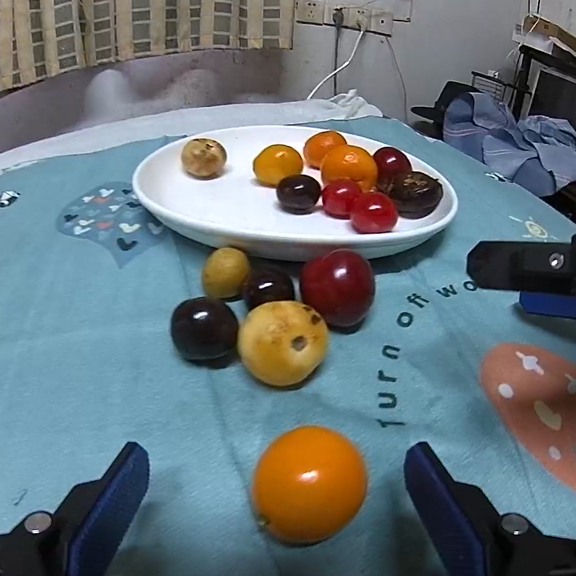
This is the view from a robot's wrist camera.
The small round yellow-green fruit near column 283, row 337 — how wide is it in reality?
A) 1.8 cm B) 3.7 cm
B
Which of the small round yellow-green fruit near column 283, row 337 or the white plate is the shorter distance from the camera?
A) the small round yellow-green fruit B) the white plate
A
